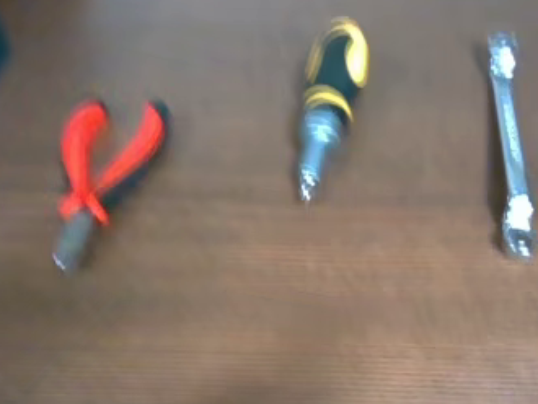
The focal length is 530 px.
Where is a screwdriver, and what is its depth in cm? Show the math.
Position in the image: (336, 67)
Edges: (303, 108), (351, 113)
Size in the image = sqrt((351 - 303)^2 + (113 - 108)^2) = 48 px
True size ≈ 2.6 cm
Depth = focal length * true size / size in the image = 530 * 2.6 / 48 = 28.7 cm
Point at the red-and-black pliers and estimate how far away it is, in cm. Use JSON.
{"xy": [93, 196], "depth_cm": 25.0}
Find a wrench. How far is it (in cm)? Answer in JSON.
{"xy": [517, 222], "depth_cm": 25.3}
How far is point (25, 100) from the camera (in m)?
0.308
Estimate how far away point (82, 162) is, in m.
0.264
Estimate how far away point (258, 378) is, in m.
0.212
